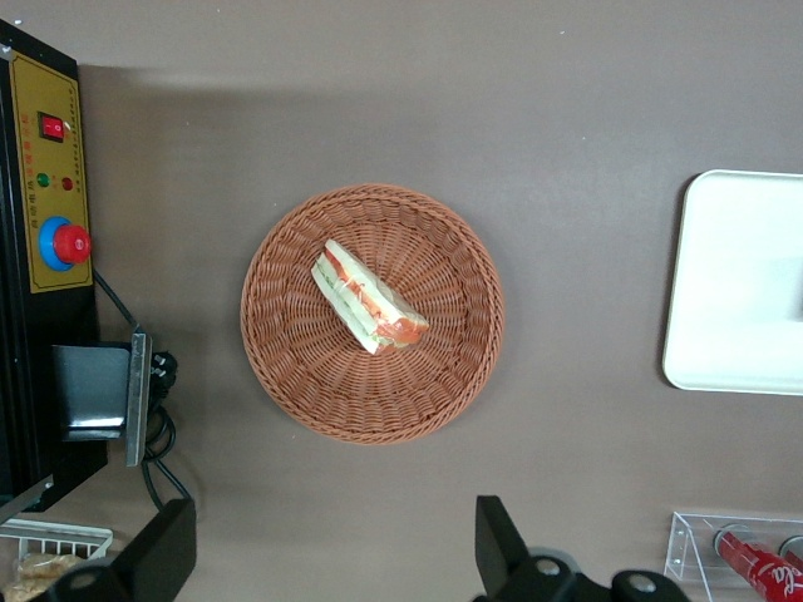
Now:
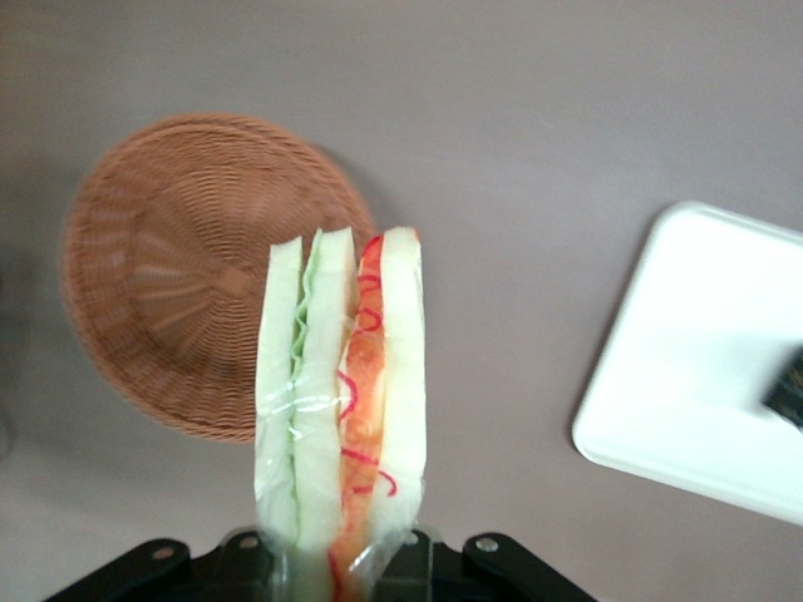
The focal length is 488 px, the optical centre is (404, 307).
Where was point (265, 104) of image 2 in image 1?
[369, 174]
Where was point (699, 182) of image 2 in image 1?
[709, 153]
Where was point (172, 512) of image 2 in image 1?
[349, 522]
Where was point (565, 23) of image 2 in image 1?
[580, 64]
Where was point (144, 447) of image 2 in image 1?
[317, 471]
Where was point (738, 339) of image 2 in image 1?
[773, 264]
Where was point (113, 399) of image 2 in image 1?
[285, 436]
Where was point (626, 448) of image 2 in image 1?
[709, 373]
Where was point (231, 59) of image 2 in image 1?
[337, 147]
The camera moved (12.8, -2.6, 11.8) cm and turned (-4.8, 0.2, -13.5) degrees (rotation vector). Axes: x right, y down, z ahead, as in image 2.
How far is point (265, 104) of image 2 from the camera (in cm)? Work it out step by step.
Match in image 1: (369, 174)
Lens distortion: small
Corrected for the turn = (369, 174) rotated by (4.8, -0.2, 13.5) degrees = (404, 124)
Shift in x = 404 - 265 = 139 px
Pixels from centre = 404 - 404 = 0 px
Depth = (focal length · move right - pixels from centre · move ahead) / shift = (488 · 12.8 - 0 · 11.8) / 139 = (6246.4 - 0) / 139 = 6246.4 / 139 = 44.9 cm
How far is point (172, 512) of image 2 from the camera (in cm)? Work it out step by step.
Match in image 1: (349, 522)
Lens distortion: small
Corrected for the turn = (349, 522) rotated by (4.8, -0.2, 13.5) degrees = (307, 457)
Shift in x = 307 - 172 = 135 px
Pixels from centre = 307 - 404 = -97 px
Depth = (focal length · move right - pixels from centre · move ahead) / shift = (488 · 12.8 - (-97) · 11.8) / 135 = (6246.4 - (-1144.6)) / 135 = 7391 / 135 = 54.7 cm
